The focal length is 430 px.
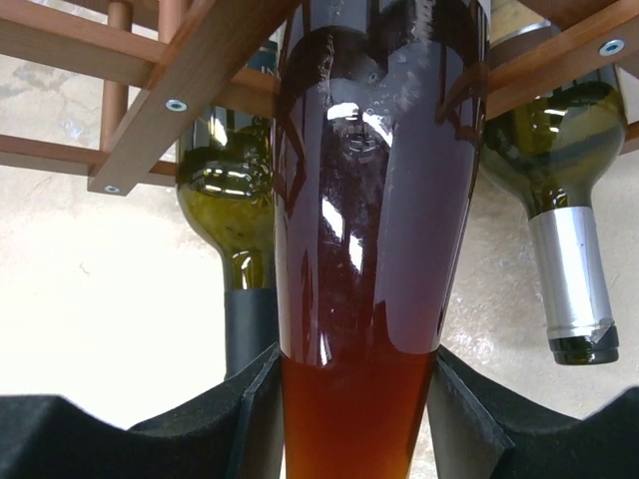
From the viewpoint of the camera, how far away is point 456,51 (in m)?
0.11

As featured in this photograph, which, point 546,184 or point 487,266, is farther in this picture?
point 487,266

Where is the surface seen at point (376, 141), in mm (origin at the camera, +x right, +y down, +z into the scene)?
(15, -25, 108)

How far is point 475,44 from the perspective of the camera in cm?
11.2

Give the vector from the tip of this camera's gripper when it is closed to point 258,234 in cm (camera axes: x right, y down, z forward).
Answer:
(-4.3, -4.0, 7.2)

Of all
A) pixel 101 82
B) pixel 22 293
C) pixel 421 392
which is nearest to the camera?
pixel 421 392

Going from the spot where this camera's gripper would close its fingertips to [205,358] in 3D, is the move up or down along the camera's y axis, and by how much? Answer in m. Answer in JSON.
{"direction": "down", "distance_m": 0.044}

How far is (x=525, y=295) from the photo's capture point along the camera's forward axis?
0.879 feet

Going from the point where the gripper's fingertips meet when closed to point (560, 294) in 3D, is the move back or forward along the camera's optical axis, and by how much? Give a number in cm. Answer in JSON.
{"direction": "forward", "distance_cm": 4.0}

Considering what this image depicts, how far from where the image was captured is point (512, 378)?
260 mm

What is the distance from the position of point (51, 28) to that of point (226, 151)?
3.49 inches

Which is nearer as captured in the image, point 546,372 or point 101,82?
point 546,372

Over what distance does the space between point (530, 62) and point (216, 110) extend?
0.14m

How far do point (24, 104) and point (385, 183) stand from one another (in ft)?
1.28

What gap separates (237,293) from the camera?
0.22 meters

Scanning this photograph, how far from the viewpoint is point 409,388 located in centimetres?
12.0

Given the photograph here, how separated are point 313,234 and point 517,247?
0.691ft

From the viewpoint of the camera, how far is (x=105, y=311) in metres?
0.33

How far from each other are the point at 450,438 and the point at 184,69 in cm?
13.6

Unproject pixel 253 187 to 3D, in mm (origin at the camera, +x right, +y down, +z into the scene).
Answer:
(-31, -25, 214)

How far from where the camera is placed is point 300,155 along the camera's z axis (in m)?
0.11

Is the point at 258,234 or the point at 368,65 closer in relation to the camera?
the point at 368,65

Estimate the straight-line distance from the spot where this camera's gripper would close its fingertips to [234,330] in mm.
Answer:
88

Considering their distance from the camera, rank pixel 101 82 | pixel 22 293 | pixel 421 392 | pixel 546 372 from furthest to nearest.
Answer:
pixel 101 82 → pixel 22 293 → pixel 546 372 → pixel 421 392

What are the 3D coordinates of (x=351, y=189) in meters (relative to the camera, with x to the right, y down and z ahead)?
(0.008, -0.012, 0.107)

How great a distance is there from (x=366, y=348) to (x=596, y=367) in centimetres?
21.7

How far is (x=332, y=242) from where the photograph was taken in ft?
0.36
